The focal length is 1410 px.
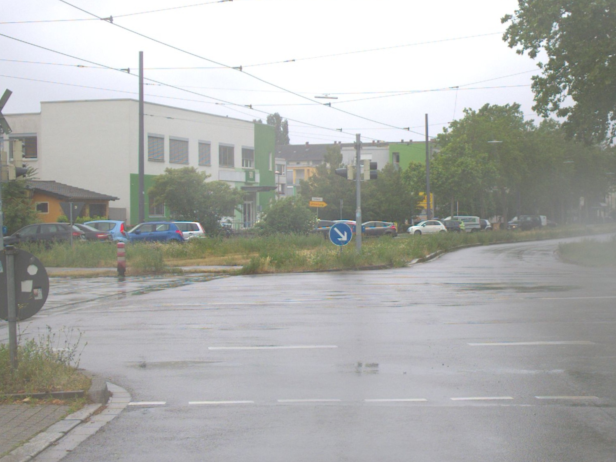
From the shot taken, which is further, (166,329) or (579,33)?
(579,33)

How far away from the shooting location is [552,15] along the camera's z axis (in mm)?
49940

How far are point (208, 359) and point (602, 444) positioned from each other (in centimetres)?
599

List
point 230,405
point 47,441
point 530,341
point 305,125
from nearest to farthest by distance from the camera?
point 47,441, point 230,405, point 530,341, point 305,125

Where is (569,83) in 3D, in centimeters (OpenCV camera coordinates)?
(1060, -595, 5706)

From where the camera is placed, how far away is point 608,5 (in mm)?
49054

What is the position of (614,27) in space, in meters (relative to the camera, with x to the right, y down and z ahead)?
(10.74, -7.08, 49.30)

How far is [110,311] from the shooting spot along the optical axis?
828 inches

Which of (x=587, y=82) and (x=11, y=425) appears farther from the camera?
(x=587, y=82)

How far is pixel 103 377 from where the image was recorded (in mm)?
11592

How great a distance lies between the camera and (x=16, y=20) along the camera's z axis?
30.4 ft

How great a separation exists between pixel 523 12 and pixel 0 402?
4639 centimetres

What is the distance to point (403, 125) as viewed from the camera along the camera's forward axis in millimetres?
35926

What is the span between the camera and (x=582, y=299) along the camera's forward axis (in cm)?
2261

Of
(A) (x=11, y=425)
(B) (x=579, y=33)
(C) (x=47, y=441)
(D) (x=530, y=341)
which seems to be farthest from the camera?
(B) (x=579, y=33)

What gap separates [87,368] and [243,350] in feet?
10.9

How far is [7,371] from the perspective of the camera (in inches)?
445

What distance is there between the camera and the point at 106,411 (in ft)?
34.9

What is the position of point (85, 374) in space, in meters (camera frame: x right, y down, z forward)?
(-1.89, 1.21, 12.01)

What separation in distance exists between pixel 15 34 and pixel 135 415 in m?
2.96

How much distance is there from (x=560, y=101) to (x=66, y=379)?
4582 centimetres

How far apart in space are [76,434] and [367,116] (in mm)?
26925
